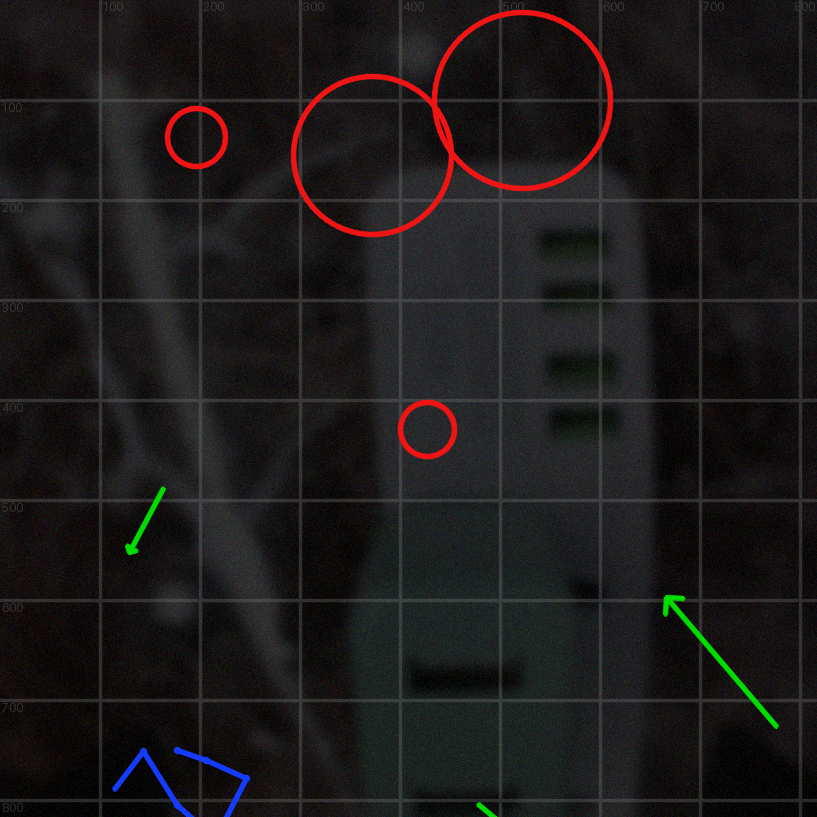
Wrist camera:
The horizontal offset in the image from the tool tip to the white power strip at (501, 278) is 1 centimeter right.
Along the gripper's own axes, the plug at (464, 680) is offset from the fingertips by 0 centimeters right, 3 centimeters up and 1 centimeter back.
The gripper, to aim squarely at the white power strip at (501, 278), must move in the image up.
